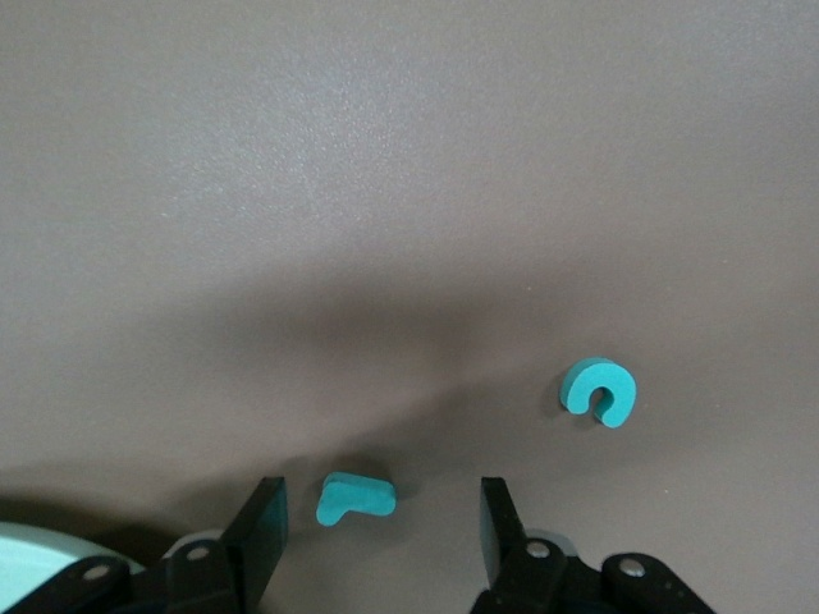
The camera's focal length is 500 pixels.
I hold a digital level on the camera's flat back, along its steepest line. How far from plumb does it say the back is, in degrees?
80
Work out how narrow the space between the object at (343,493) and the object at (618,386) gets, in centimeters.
6.5
